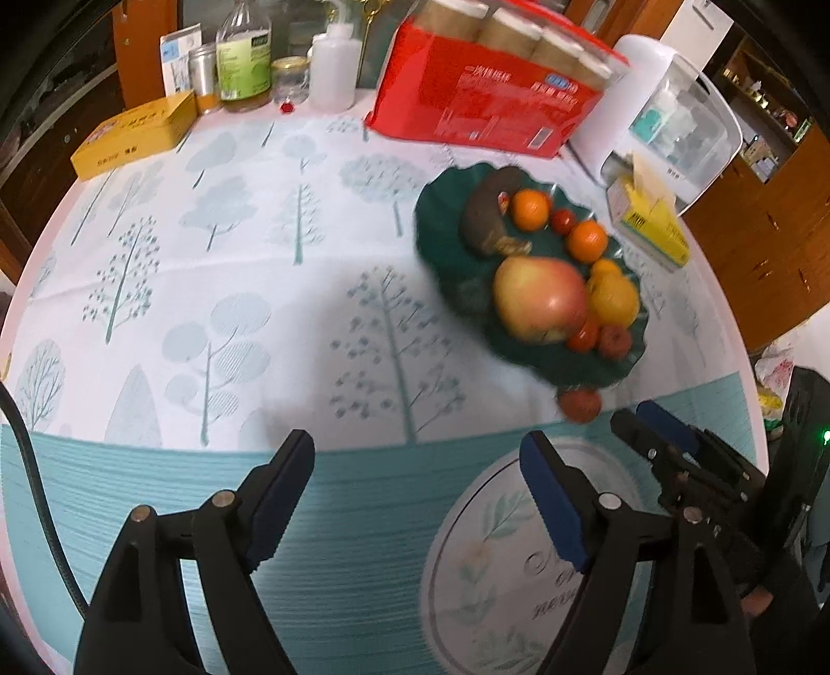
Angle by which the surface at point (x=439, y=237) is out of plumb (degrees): 64
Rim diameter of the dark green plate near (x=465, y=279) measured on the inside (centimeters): 22.0
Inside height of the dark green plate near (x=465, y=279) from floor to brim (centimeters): 2.0
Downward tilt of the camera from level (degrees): 61
